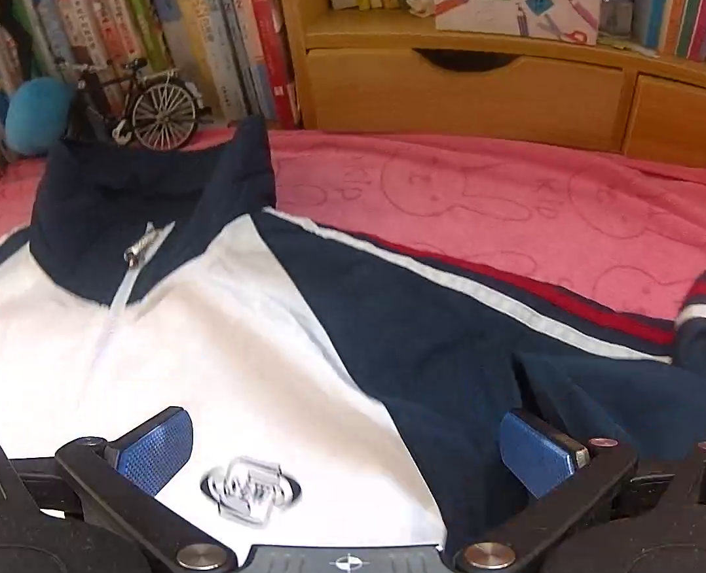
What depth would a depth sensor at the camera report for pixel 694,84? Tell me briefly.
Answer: About 10.3 inches.
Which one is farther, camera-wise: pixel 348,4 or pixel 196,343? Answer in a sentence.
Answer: That's pixel 348,4.
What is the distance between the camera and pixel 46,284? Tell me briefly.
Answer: Close to 11.1 inches.
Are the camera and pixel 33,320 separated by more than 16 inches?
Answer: Nope.
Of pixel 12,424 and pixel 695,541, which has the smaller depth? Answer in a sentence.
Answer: It looks like pixel 695,541 is nearer.
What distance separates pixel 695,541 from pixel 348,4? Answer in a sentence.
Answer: It comes to 14.9 inches.
